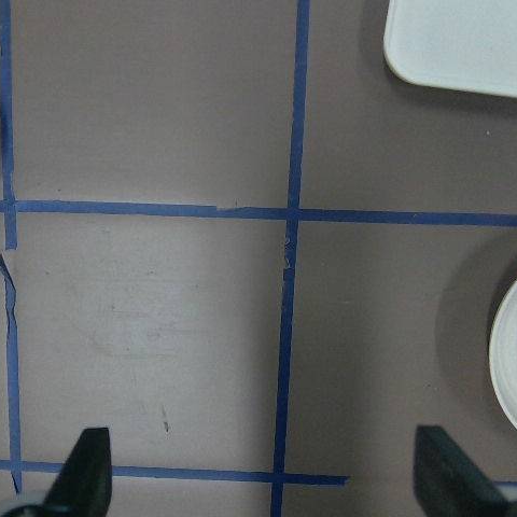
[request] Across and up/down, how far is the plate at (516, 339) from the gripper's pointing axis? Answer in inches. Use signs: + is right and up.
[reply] [9.5, -1.5]
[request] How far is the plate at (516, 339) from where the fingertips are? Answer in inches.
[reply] 14.0
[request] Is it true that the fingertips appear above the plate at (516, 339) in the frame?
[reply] no
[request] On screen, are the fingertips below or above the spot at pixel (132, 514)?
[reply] above
